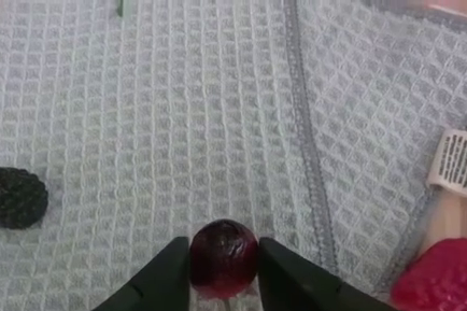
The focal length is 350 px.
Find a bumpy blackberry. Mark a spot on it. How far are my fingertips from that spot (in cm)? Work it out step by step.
Where the fingertips would meet: pixel (232, 252), depth ~ 10.9 cm
Bumpy blackberry: pixel (12, 198), depth ~ 12.1 cm
Ahead = object depth - fingertip depth = 12.1 - 10.9 = 1.2 cm
Right of the fingertips ~ -7.5 cm
Down from the fingertips ~ -1.6 cm
Total distance = sqrt(ahead**2 + right**2 + down**2) = sqrt(1.2**2 + (-7.5)**2 + (-1.6)**2) = 7.8 cm
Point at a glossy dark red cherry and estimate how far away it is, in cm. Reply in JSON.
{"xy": [223, 258], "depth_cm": 9.8}
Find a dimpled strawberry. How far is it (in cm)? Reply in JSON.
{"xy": [465, 282], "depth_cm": 9.6}
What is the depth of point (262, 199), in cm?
12.6
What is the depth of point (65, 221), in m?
0.129
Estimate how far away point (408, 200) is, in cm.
12.6
